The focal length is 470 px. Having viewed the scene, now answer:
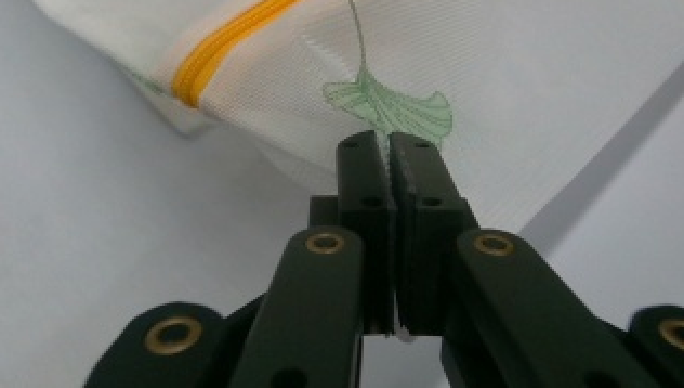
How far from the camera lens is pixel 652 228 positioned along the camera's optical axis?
0.560 feet

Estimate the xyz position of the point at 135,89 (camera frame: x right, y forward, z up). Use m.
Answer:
(-0.084, 0.190, 0.042)

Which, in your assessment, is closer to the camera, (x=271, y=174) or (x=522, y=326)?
(x=522, y=326)

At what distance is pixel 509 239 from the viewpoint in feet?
0.26

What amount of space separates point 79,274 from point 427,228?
13.0 cm

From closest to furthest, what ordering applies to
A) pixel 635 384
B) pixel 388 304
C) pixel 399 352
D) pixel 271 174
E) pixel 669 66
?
pixel 635 384 < pixel 388 304 < pixel 399 352 < pixel 271 174 < pixel 669 66

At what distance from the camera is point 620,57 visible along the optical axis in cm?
20.2

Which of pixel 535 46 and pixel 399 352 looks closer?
pixel 399 352

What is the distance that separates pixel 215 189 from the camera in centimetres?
17.3

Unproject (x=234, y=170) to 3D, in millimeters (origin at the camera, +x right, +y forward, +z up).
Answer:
(-40, 176, 9)

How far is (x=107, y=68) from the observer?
0.638 feet

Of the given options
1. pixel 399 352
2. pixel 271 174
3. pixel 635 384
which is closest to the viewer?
pixel 635 384

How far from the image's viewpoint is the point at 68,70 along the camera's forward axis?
193 mm

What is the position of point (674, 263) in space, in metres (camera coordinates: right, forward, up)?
(0.119, 0.166, -0.025)

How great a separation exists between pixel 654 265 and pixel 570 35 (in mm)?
105

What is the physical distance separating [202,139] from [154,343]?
130mm

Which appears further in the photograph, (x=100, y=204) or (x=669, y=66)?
(x=669, y=66)

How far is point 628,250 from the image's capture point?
0.17m

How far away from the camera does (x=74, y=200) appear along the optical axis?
0.17 m

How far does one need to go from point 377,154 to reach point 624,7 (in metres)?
0.18

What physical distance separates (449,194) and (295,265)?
34 millimetres

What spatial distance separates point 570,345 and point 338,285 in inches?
1.24

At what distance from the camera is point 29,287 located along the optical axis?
0.16 metres
